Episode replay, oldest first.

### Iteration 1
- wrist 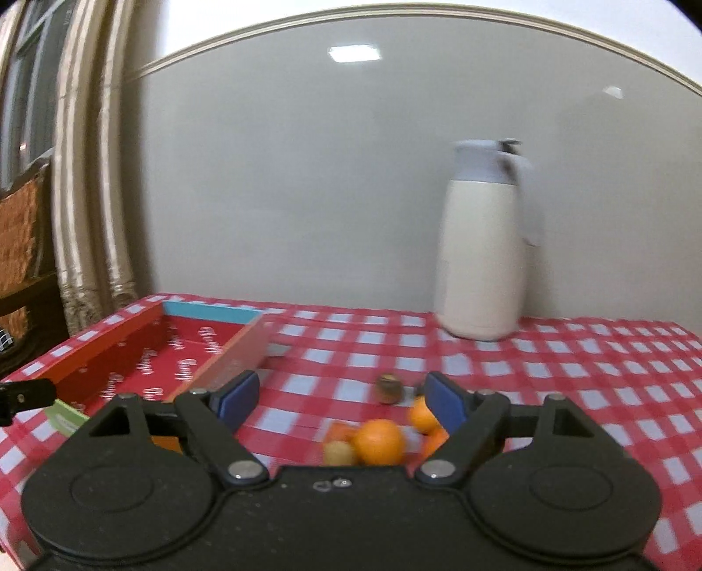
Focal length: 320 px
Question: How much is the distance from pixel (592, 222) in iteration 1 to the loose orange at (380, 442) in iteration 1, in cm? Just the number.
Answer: 52.4


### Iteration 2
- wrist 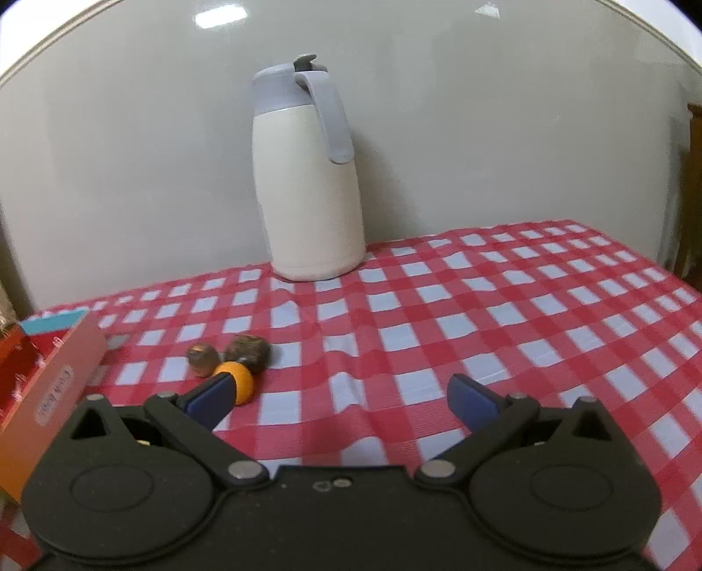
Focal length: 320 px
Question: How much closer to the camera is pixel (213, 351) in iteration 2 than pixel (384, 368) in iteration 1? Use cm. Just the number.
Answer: 9.3

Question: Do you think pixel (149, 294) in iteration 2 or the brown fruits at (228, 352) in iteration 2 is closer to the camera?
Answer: brown fruits at (228, 352) in iteration 2

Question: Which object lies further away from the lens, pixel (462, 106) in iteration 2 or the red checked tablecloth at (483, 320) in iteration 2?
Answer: pixel (462, 106) in iteration 2

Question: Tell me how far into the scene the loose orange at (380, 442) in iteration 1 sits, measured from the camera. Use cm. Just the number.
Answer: 21.2

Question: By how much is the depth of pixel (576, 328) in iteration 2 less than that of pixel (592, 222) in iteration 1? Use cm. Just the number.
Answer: 19.1

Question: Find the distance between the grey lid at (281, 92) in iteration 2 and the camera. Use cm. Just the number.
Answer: 29.9

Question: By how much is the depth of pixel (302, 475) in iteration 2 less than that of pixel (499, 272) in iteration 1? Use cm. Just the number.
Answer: 32.4

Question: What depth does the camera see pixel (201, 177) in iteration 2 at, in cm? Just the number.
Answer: 45.1

